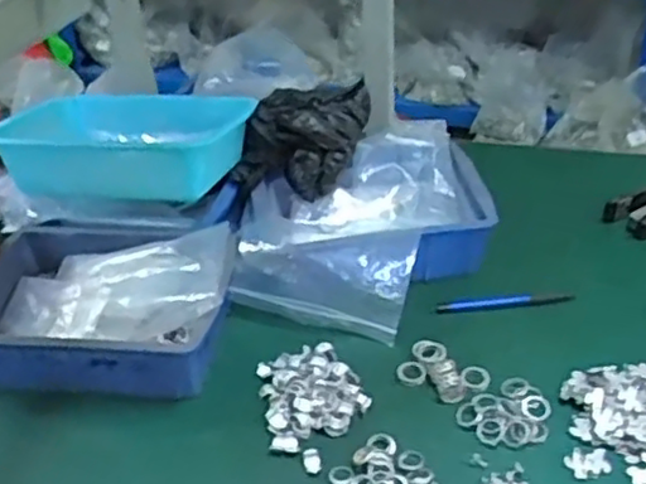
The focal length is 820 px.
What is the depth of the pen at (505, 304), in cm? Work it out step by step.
Opposite edges: (435, 309), (574, 296)
Physical size across the line of sight ≈ 14.3 cm
Size in pixels = sqrt((574 - 435)^2 + (309 - 296)^2) = 140 px
Distance = focal length * physical size / size in pixels = 820 * 14.3 / 140 = 83.8 cm
